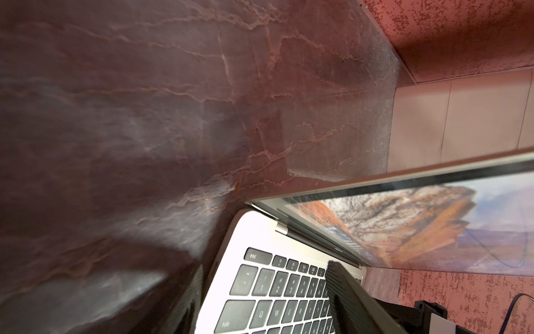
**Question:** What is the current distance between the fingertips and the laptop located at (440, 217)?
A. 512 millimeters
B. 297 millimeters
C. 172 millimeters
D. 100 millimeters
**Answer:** D.

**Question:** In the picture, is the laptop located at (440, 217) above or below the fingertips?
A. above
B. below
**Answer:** A.

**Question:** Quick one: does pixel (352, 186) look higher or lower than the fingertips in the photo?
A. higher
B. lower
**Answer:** A.

